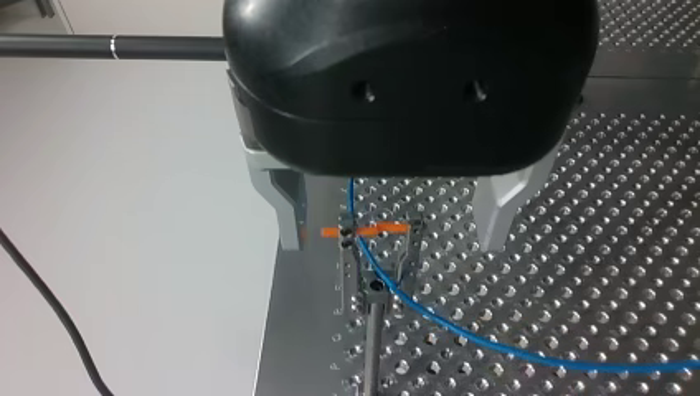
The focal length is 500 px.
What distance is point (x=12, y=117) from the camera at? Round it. The camera is 53 in from point (x=12, y=117).
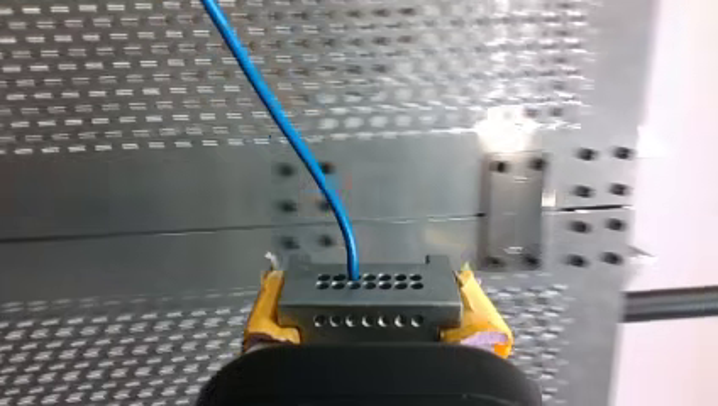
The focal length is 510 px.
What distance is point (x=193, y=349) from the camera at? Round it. The camera is 17 in from point (x=193, y=349).
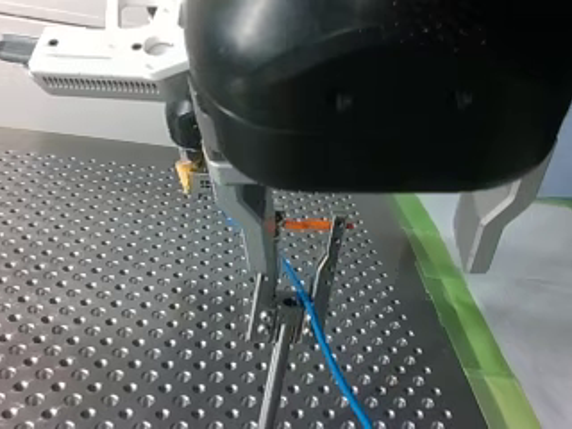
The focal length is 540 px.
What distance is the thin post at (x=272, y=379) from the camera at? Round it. The camera is 9 in from the thin post at (x=272, y=379).
